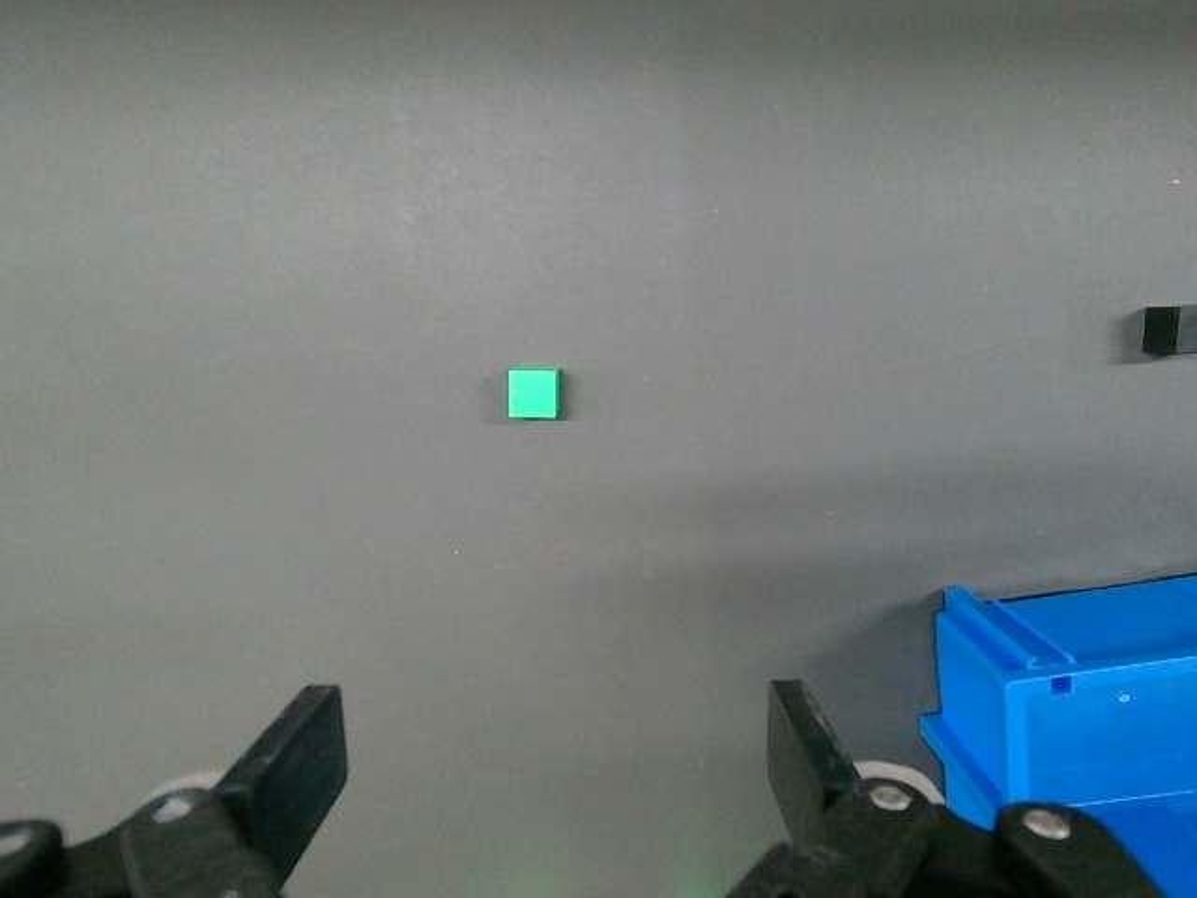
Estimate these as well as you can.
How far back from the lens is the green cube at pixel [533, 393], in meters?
About 0.549 meters from the camera.

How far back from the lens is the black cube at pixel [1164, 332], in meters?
About 0.539 meters from the camera.

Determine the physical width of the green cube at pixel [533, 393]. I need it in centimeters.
About 4.0 centimeters, judging by the image.

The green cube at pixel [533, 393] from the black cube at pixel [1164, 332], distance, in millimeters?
It comes to 476 millimeters.

